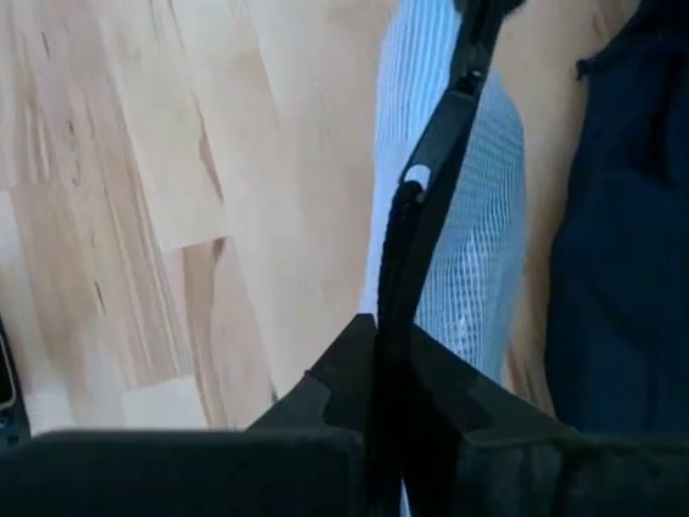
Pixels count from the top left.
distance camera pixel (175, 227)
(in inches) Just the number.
10.5

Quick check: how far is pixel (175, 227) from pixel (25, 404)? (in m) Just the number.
0.130

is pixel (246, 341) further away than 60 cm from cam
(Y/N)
N.

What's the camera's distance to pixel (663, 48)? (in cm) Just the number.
26.2

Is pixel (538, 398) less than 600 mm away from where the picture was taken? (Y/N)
Y.

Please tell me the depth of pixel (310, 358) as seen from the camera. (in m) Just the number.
0.271

